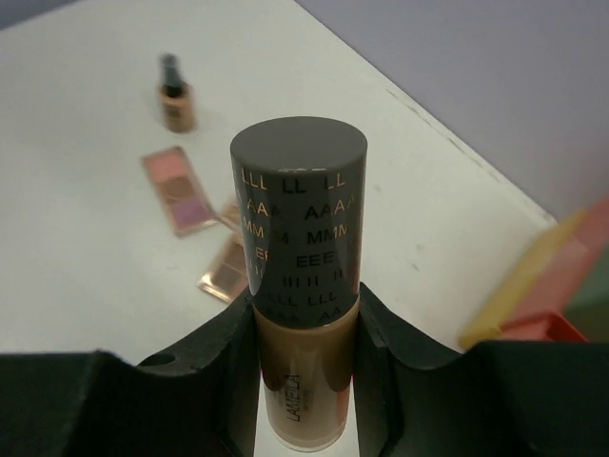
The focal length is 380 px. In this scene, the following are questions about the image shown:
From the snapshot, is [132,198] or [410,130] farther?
[410,130]

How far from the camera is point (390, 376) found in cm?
6.8

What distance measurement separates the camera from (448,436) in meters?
0.050

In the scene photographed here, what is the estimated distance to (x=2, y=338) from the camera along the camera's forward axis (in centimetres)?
33.1

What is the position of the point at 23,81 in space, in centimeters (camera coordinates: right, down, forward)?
(-33.7, -17.6, 43.6)

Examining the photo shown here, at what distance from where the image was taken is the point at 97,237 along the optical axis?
381 millimetres

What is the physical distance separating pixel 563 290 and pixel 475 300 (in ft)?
0.460

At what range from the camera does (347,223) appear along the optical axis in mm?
86

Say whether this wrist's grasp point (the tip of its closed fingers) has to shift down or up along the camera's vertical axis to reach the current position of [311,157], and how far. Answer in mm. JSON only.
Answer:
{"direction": "up", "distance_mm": 39}

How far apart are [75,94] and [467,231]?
19.88 inches

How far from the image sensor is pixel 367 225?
44.4cm

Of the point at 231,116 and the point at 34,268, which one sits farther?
the point at 231,116

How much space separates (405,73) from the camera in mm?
525

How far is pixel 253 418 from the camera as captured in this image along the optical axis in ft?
0.363

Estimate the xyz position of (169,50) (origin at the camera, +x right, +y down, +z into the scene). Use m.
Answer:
(-0.185, -0.240, 0.494)

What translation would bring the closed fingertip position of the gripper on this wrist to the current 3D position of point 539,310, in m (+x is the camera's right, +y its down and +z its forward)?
(0.189, 0.041, 0.153)

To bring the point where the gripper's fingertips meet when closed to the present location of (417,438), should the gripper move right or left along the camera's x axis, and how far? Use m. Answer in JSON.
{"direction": "right", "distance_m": 0.019}

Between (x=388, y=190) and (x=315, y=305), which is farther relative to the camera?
(x=388, y=190)

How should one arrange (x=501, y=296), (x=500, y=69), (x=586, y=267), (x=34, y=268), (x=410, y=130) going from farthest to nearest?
(x=410, y=130)
(x=500, y=69)
(x=501, y=296)
(x=34, y=268)
(x=586, y=267)

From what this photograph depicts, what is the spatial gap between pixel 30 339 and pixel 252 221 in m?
0.359

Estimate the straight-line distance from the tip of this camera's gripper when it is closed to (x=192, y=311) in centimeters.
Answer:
25.4

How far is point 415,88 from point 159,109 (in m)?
0.347

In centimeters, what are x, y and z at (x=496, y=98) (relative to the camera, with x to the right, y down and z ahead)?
(23.2, -16.4, 45.9)

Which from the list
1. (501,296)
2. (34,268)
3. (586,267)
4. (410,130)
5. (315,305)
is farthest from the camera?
(410,130)

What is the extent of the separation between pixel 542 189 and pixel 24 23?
2.309 ft

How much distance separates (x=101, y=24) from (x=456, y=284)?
1.845 ft

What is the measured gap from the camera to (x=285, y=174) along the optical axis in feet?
0.245
